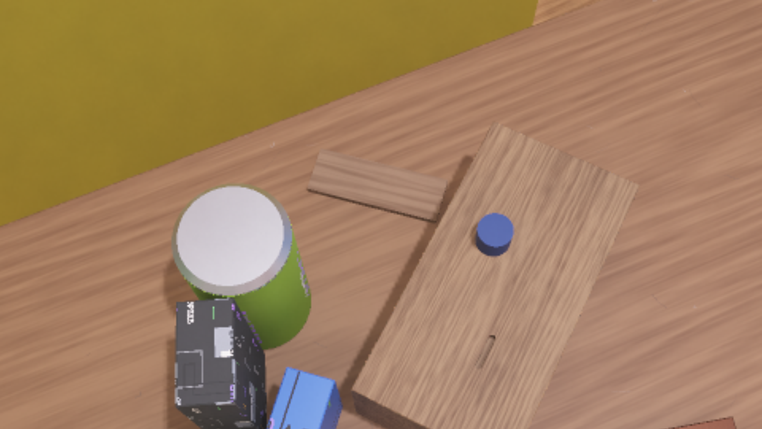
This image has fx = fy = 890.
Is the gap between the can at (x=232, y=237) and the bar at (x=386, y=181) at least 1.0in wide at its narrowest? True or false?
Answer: true
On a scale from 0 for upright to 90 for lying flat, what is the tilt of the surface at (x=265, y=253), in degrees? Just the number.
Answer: 90
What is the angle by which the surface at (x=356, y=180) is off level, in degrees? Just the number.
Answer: 0
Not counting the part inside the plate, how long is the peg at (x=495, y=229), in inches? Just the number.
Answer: 0.6
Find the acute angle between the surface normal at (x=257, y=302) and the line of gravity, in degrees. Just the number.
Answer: 90
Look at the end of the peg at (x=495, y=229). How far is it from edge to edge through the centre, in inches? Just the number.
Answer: 0.8
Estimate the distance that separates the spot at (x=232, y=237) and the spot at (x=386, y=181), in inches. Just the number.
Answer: 6.6
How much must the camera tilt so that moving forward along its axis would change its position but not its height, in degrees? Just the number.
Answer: 66
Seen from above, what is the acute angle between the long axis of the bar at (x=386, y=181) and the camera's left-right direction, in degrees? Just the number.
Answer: 16
